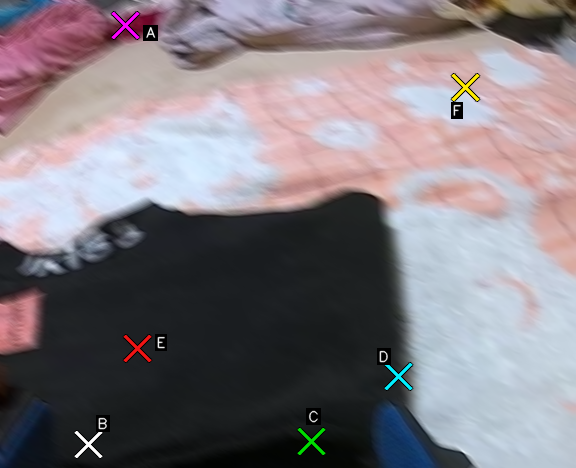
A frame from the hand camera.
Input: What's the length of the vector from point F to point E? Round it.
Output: about 45 centimeters
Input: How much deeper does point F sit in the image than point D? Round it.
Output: about 30 centimeters
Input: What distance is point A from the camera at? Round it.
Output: about 147 centimeters
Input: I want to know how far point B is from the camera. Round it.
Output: about 16 centimeters
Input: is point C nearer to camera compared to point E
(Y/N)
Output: Y
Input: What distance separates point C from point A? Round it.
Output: about 171 centimeters
